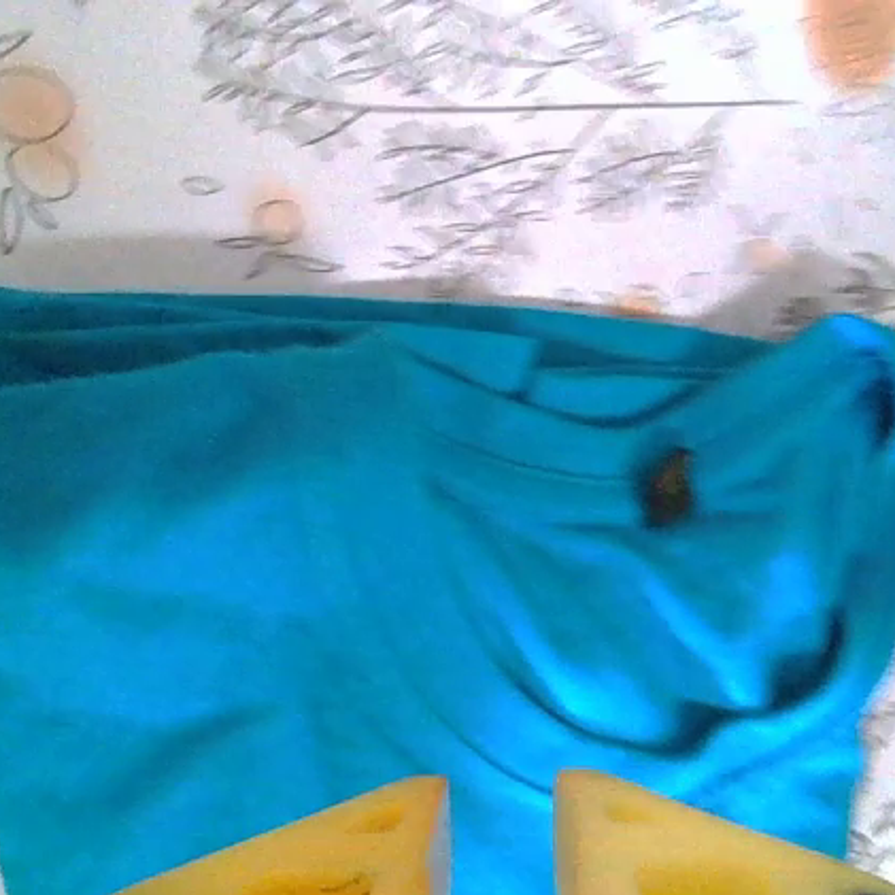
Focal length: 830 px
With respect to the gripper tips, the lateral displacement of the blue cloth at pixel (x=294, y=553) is 36 millimetres to the left.
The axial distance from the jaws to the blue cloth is 59 millimetres.
